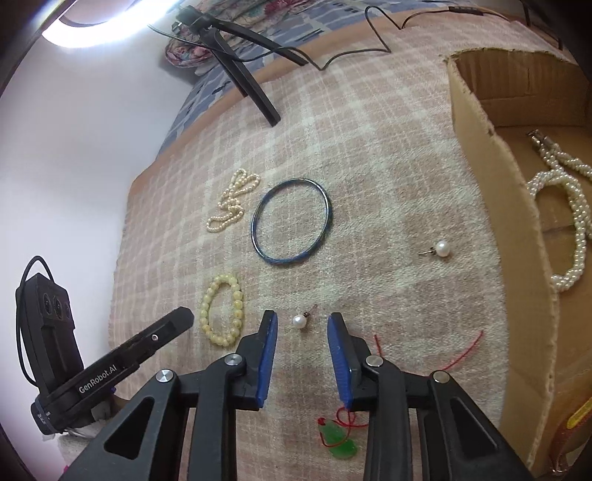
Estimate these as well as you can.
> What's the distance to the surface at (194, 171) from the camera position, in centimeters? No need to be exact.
30cm.
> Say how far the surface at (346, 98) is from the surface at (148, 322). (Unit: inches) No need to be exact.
14in.
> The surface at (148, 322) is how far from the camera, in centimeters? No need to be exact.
26cm.
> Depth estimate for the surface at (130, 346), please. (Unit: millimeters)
112mm.
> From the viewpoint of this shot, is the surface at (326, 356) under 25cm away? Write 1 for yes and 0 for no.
1
